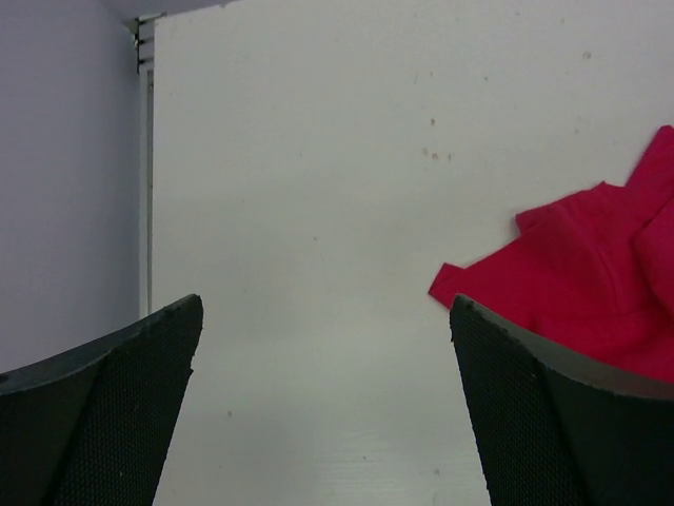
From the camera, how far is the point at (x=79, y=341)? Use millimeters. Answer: Approx. 383 mm.
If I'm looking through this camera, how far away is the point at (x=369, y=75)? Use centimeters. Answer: Approx. 44 cm.
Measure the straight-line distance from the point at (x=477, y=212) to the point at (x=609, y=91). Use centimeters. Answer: Approx. 17 cm.
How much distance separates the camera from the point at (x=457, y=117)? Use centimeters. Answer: Approx. 41 cm.
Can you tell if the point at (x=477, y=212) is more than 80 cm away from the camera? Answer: No.
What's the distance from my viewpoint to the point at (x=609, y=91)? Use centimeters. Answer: Approx. 39 cm.
